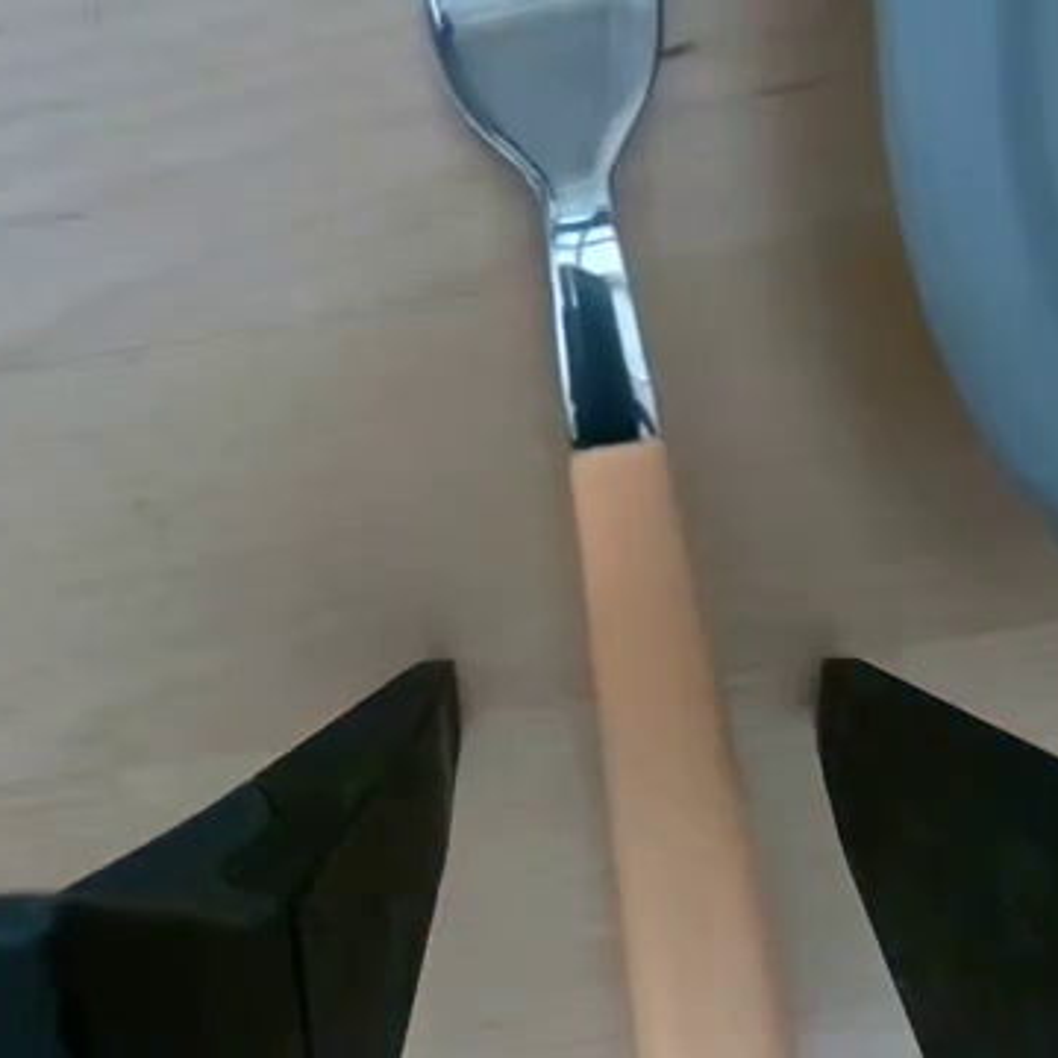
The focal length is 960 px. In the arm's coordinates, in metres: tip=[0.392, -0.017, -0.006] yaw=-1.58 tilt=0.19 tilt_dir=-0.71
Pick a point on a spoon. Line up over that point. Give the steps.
Spoon: pixel (548, 60)
Going straight down, the gripper lands at: (623, 705)
Gap right in the image ≈ -0.011 m
Gap up in the image ≈ 0.064 m
Image right, in the arm's axes = (cos(yaw), sin(yaw)) = (cos(-1.58), sin(-1.58)) = (-0.009, -1.000)
Image up, in the arm's axes = (-sin(yaw), cos(yaw)) = (1.000, -0.009)
Move = gap right * image right + gap up * image up = -0.011 * (-0.009, -1.000) + 0.064 * (1.000, -0.009) = (0.064, 0.010) m
New position = tip + move = (0.392, -0.017) + (0.064, 0.010) = (0.456, -0.007) m
Length of the move = sqrt(0.064^2 + 0.010^2) = 0.065 m
Already lined up (within 0.02 m)? 0.065 >= 0.02, so no
